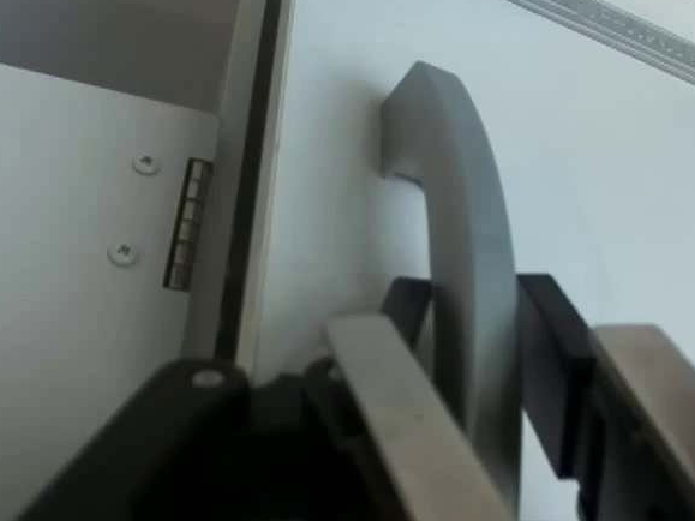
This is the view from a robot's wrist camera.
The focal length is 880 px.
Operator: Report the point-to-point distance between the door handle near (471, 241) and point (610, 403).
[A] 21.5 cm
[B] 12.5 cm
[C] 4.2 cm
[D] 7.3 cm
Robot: [C]
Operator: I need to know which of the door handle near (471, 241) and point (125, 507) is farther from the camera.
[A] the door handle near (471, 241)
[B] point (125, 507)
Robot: [A]
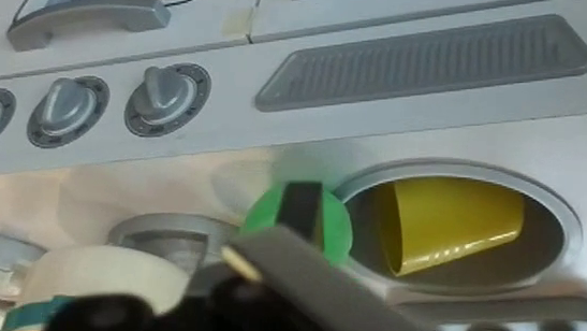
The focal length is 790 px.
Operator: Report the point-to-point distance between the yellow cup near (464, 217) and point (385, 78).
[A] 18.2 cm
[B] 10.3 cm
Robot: [B]
